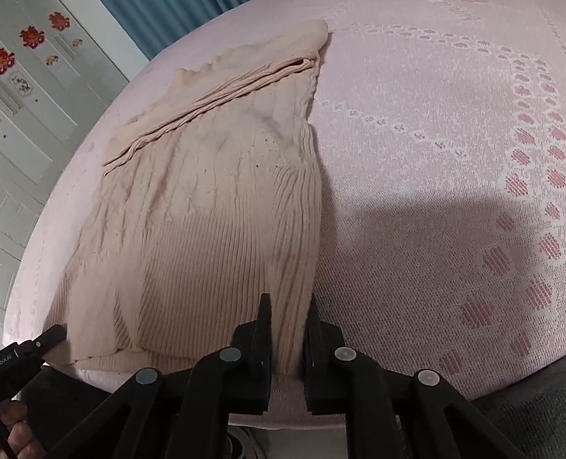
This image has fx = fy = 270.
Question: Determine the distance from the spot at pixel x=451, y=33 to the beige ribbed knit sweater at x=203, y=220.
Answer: 35.2 cm.

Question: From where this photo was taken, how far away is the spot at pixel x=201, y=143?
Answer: 25.6 cm.

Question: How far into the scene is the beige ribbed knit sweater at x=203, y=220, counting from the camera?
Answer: 18.6 cm.

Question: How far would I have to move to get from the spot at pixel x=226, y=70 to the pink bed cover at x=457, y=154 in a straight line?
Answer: 30.7 cm.

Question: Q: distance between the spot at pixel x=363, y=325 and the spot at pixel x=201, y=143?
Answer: 22.7 cm.

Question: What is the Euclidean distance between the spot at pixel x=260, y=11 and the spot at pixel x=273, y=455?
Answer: 126.2 cm.

